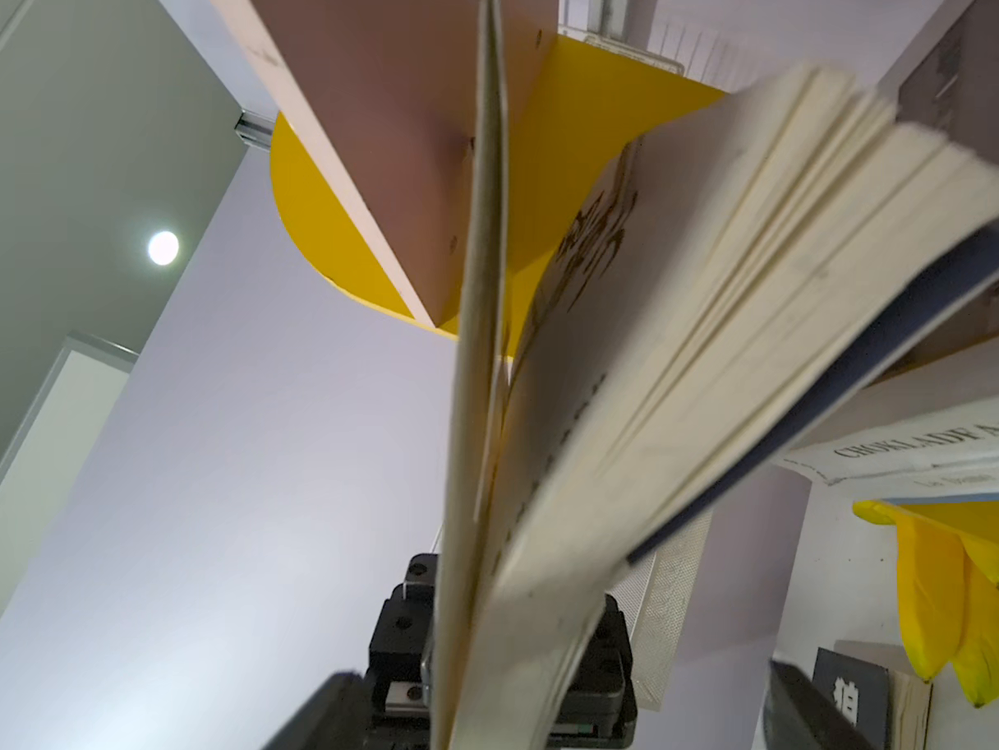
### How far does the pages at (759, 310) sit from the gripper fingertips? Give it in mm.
69

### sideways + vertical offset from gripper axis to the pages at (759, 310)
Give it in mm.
right by 25, then up by 64

